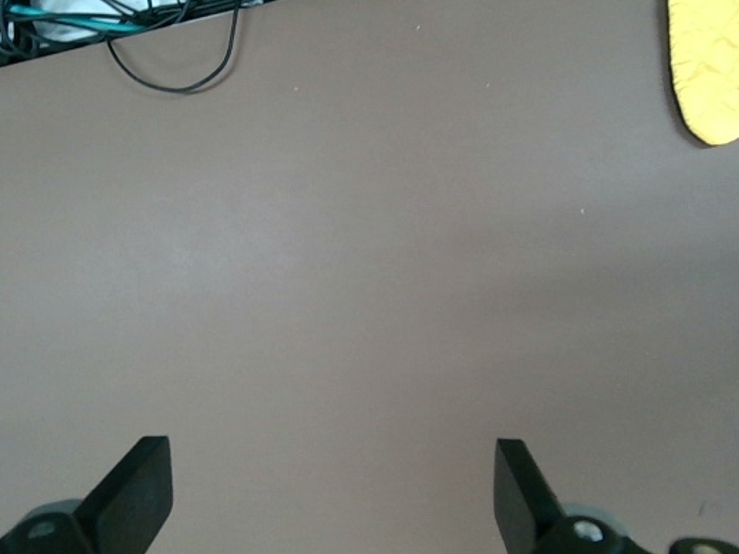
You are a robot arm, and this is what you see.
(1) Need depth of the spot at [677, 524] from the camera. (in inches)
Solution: around 25.7 inches
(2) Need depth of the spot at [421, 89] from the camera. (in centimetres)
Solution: around 62.5 centimetres
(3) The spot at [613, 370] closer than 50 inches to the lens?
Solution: yes
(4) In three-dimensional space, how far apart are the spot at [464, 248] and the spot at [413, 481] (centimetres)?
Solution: around 28.2 centimetres
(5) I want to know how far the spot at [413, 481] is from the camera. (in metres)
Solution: around 0.658 metres
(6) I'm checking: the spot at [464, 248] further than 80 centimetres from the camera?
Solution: no
